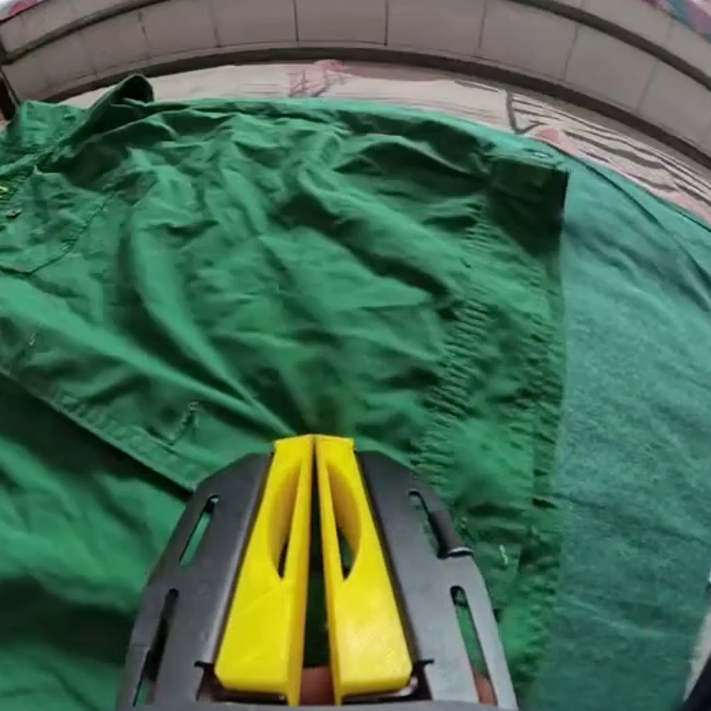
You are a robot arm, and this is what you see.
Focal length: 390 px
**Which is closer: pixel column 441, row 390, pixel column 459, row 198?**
pixel column 441, row 390

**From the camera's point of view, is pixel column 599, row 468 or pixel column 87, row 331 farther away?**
pixel column 87, row 331

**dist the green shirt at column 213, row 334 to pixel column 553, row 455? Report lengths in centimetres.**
about 23.2 centimeters

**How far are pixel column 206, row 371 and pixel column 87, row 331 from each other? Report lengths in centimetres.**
about 11.4 centimeters

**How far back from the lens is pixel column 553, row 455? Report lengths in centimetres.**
about 22.0 centimeters

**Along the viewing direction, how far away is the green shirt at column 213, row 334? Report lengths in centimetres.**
about 24.6 centimeters

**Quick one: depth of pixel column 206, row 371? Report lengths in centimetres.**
about 22.9 centimeters

